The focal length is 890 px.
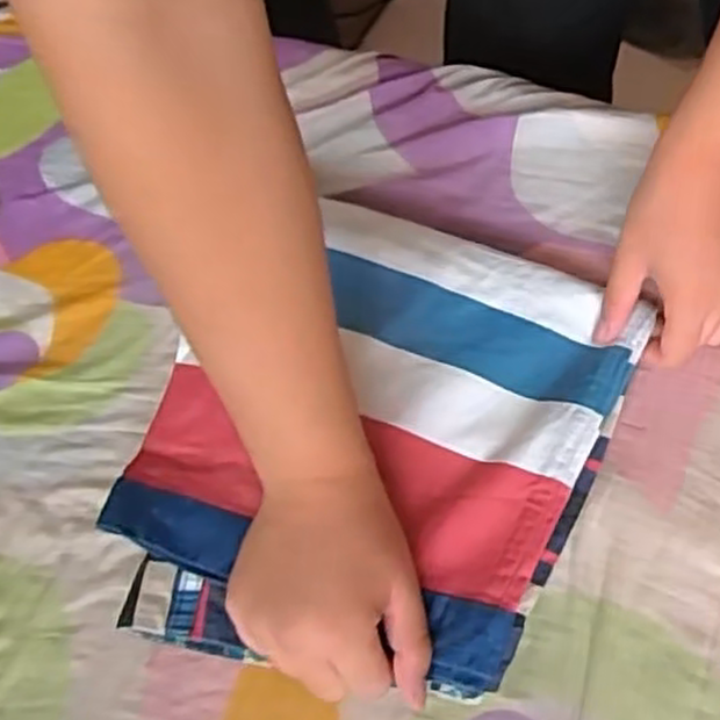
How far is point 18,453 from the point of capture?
60.6cm

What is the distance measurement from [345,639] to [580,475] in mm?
148

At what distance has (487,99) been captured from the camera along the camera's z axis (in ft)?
2.006

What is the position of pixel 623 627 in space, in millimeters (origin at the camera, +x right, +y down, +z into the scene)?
(140, 140, 456)

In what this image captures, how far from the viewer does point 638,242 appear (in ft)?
1.560

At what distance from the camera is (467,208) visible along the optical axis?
585 mm

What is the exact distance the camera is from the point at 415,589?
1.518ft

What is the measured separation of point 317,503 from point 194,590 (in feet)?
0.360

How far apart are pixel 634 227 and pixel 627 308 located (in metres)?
0.051

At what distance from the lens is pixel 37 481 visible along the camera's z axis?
1.924 feet

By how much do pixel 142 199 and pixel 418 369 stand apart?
8.34 inches

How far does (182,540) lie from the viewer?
507 mm

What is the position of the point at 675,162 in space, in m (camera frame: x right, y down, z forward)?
(0.171, -0.107, 0.447)

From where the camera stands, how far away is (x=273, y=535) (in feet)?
1.494

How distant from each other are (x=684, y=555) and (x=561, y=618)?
74 mm

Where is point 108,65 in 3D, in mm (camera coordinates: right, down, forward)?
(-86, -107, 338)

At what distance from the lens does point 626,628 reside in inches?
17.93
